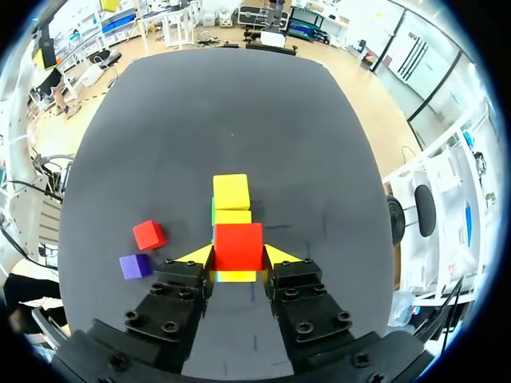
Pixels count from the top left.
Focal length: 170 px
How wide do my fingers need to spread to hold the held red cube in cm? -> 3.1 centimeters.
